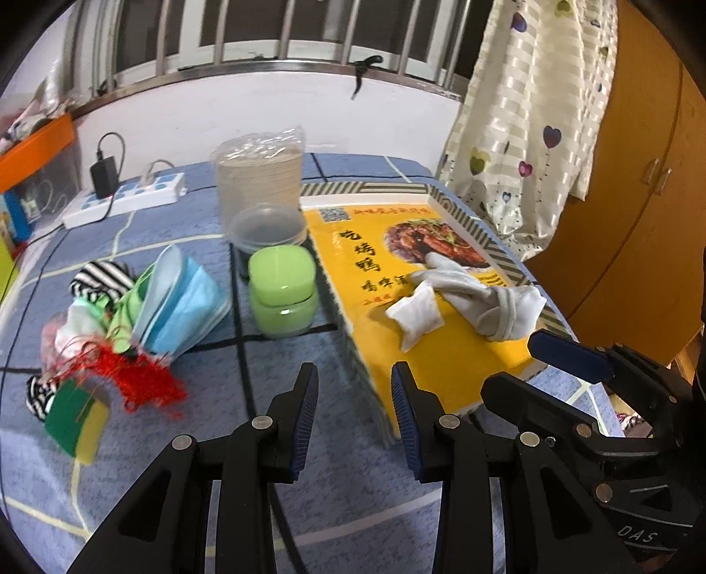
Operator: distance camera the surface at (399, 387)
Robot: 0.102 m
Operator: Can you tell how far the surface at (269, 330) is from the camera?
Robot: 0.207 m
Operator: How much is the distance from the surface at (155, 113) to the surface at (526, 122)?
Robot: 0.926 m
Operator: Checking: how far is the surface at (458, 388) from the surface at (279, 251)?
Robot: 0.182 m
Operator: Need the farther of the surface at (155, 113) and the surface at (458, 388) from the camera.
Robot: the surface at (155, 113)
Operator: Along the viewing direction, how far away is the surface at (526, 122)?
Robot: 0.512 m
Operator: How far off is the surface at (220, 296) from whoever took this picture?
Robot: 0.209 m
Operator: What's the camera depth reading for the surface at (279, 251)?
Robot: 0.201 m
